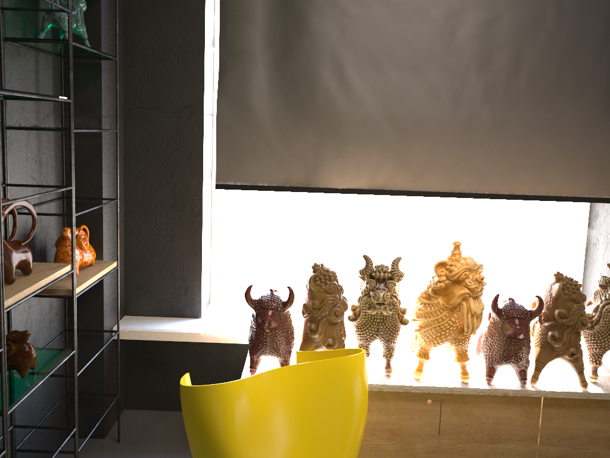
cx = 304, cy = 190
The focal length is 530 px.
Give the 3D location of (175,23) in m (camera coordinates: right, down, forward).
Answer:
(-0.69, -0.89, 2.80)

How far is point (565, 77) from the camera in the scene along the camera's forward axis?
282 cm

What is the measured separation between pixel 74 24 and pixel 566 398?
2711 millimetres

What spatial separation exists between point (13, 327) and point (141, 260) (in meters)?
0.84

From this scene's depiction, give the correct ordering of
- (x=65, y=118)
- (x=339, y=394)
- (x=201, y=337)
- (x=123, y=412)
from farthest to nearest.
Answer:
(x=123, y=412) → (x=201, y=337) → (x=65, y=118) → (x=339, y=394)

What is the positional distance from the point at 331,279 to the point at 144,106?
4.64 ft

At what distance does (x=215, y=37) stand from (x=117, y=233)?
1272 millimetres

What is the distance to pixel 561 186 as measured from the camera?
9.47 ft

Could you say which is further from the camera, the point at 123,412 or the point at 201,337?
the point at 123,412

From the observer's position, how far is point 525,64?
9.24 ft

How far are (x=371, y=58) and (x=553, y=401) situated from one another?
6.15 ft

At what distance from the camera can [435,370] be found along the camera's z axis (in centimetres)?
250

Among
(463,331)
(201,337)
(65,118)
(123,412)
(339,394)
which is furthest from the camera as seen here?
(123,412)

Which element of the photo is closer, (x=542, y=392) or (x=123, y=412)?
(x=542, y=392)

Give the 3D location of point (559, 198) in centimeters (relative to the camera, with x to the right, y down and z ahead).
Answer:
(140, 4, 289)

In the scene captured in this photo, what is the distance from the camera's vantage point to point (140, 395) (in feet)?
9.98

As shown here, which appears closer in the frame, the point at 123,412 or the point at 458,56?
the point at 458,56

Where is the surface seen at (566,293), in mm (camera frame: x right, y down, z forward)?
(1124, 440, 2267)

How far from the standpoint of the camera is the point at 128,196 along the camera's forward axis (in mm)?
2911

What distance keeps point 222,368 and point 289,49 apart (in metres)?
1.82

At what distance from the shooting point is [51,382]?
2.53 m

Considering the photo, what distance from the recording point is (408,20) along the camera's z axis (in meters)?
2.79

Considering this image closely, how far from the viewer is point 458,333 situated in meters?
2.30
